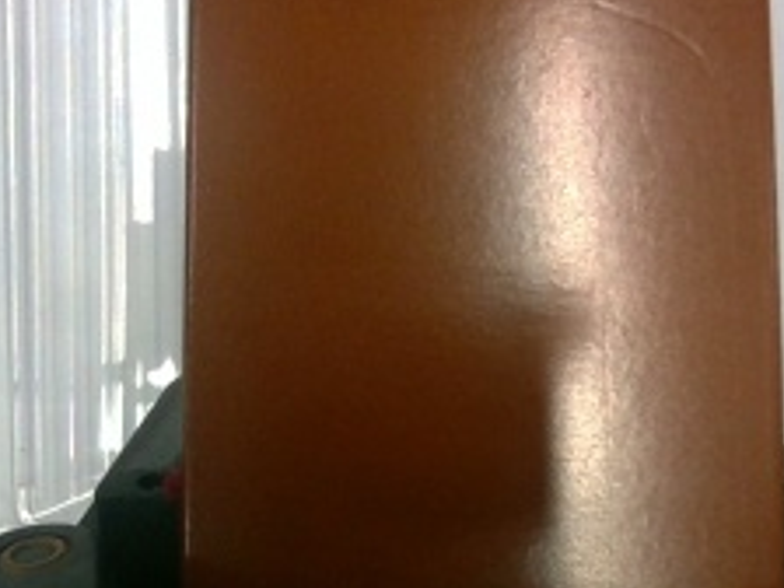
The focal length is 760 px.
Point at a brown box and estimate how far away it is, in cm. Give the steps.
Pixel: (477, 379)
Edges: (190, 395), (782, 395)
Size in the image = 782 - 190 = 592 px
Actual size: about 5.4 cm
Depth = focal length * actual size / size in the image = 760 * 5.4 / 592 = 6.9 cm
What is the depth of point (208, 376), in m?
0.069
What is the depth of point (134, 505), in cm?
7.8
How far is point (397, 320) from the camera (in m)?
0.068
